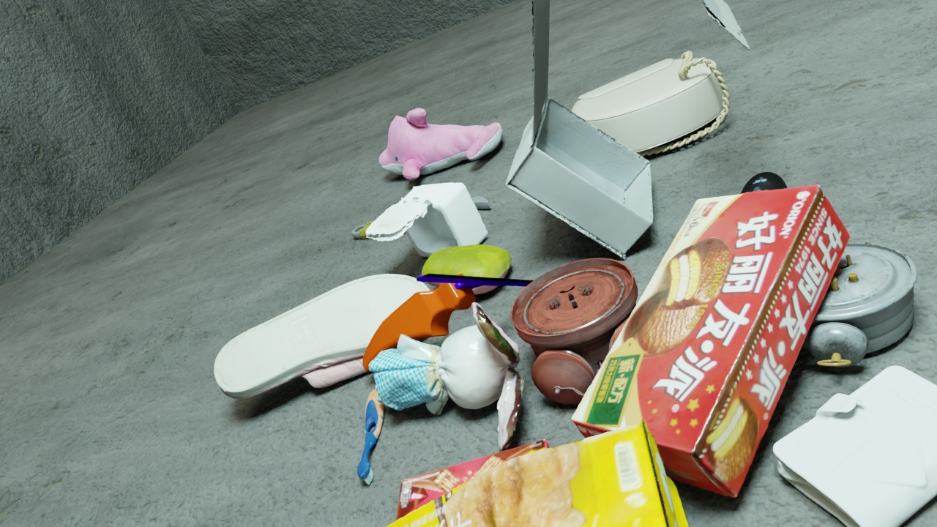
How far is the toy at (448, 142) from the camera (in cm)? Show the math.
Edges: (389, 127), (497, 147)
Physical size ~ 20.6 cm
Size in the image = sqrt((497 - 389)**2 + (147 - 127)**2) = 110 px
Focal length ~ 670 px
Distance = focal length * physical size / size in the image = 670 * 20.6 / 110 = 125.5 cm
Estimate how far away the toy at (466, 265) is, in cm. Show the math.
Edges: (436, 251), (505, 276)
Physical size ~ 9.1 cm
Size in the image = sqrt((505 - 436)**2 + (276 - 251)**2) = 73 px
Distance = focal length * physical size / size in the image = 670 * 9.1 / 73 = 83.5 cm
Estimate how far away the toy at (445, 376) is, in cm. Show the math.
Edges: (372, 375), (520, 375)
Physical size ~ 14.4 cm
Size in the image = 520 - 372 = 148 px
Distance = focal length * physical size / size in the image = 670 * 14.4 / 148 = 65.2 cm
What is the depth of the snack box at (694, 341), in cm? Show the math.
Edges: (818, 186), (676, 480)
Physical size ~ 25.0 cm
Size in the image = sqrt((818 - 676)**2 + (480 - 186)**2) = 326 px
Distance = focal length * physical size / size in the image = 670 * 25.0 / 326 = 51.4 cm
